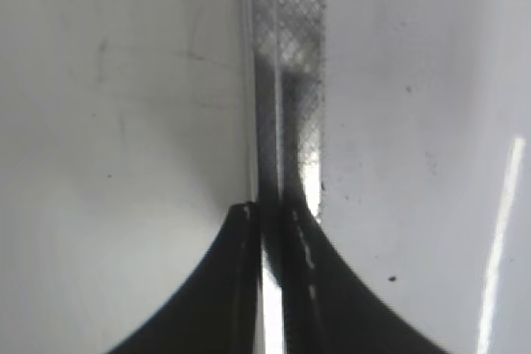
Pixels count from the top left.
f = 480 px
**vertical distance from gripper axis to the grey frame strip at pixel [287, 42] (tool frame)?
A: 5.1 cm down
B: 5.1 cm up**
B

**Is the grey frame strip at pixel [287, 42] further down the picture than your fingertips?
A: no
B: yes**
A

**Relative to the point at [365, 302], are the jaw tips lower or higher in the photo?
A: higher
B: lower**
A

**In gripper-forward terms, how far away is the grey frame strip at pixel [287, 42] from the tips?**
1.2 cm

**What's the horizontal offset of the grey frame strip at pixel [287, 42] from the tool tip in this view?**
0.5 cm right

